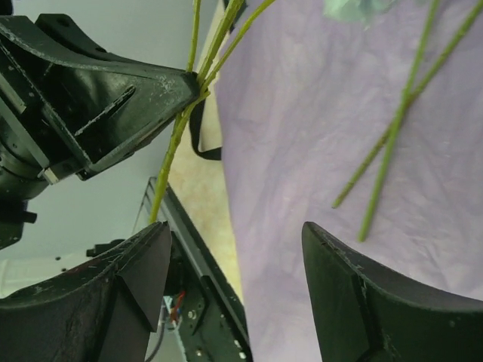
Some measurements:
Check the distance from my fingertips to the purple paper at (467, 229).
Approx. 17.0 cm
